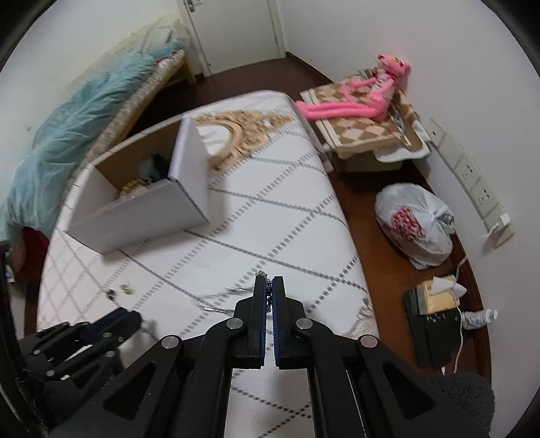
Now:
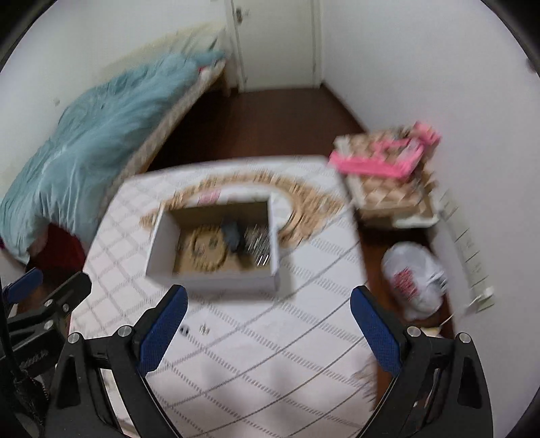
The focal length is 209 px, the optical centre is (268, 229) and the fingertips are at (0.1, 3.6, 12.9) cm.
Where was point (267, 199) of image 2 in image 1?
[182, 119]
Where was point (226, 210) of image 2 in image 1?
[146, 147]
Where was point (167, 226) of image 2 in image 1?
[94, 184]
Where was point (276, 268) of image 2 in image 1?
[183, 176]
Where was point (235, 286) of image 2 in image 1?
[154, 224]
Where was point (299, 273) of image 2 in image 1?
[236, 196]
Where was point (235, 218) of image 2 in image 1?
[154, 153]
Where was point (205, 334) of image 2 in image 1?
[128, 293]
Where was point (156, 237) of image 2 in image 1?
[82, 195]
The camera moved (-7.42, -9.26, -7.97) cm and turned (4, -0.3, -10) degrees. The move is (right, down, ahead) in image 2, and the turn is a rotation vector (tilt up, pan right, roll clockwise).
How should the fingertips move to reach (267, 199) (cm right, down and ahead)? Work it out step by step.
Match in image 1: (182, 119)
Lens distortion: too large to triangulate
Estimated depth ≈ 30.3 cm
Right of the camera = (x − centre x) × depth ÷ focal length = (267 − 268) × 30.3 ÷ 209 = -0.1 cm
Down from the camera = (y − centre y) × depth ÷ focal length = (199 − 229) × 30.3 ÷ 209 = -4.3 cm
From the fingertips = (right, down, depth) − fingertips = (-0.1, -4.3, 30.3) − (0.1, 3.6, 12.9) = (-0.2, -7.9, 17.4) cm
Would the fingertips close on that exact spot? no
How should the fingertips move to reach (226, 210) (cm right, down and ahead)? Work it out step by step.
Match in image 1: (146, 147)
Lens distortion: too large to triangulate
Estimated depth ≈ 32.1 cm
Right of the camera ≈ -6.6 cm
Down from the camera ≈ -2.9 cm
From the fingertips = (right, down, depth) − fingertips = (-6.6, -2.9, 32.1) − (0.1, 3.6, 12.9) = (-6.7, -6.5, 19.2) cm
Would the fingertips close on that exact spot? no
